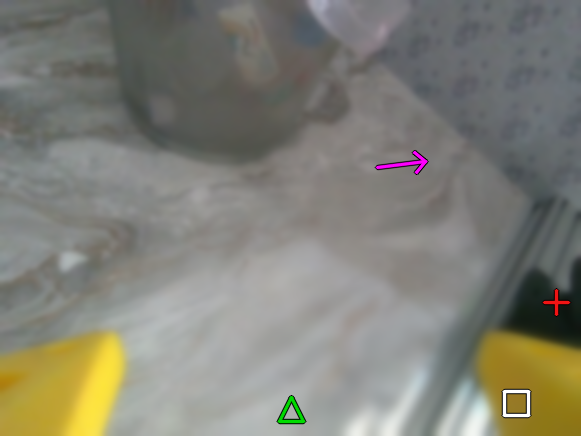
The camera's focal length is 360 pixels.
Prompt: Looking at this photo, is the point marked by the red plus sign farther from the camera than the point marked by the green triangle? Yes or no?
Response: yes

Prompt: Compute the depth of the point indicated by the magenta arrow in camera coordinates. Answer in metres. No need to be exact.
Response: 0.54 metres

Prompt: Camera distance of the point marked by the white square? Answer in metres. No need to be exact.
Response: 0.08 metres

